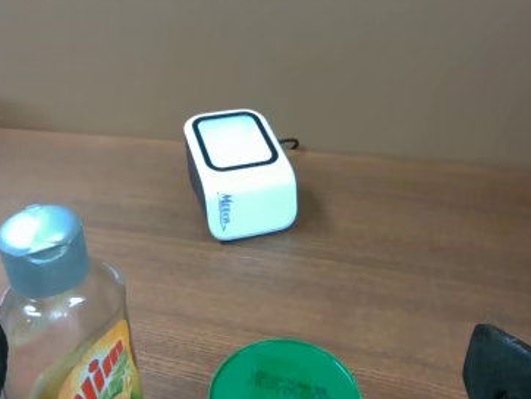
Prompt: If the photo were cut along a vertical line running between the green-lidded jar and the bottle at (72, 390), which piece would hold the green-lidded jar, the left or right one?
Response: Right.

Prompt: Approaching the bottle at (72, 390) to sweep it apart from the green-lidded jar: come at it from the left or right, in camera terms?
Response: Right.

